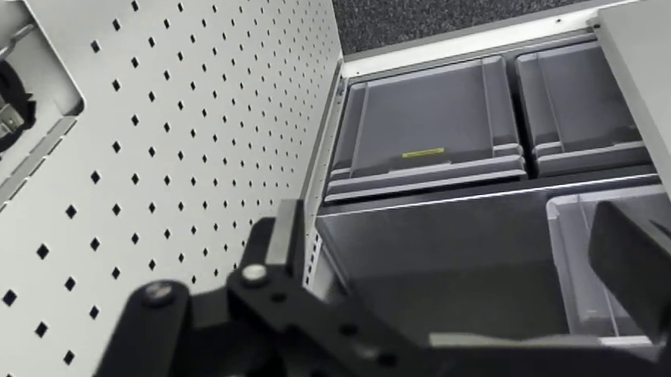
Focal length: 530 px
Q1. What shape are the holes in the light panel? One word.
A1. Diamond

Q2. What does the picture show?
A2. A black gripper is in front of a light perforated panel, beside grey bins and an open compartment.

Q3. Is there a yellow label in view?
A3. Yes, there is a small yellow label on one of the grey bins.

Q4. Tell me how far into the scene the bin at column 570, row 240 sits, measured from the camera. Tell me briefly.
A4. Around 85.2 cm.

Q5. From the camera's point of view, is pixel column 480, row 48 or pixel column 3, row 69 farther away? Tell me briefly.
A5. Pixel column 480, row 48, it's more distant.

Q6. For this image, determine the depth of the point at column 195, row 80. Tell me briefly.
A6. It's 59.5 cm away.

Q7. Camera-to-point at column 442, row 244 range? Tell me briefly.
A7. It's roughly 104.7 cm from the lens.

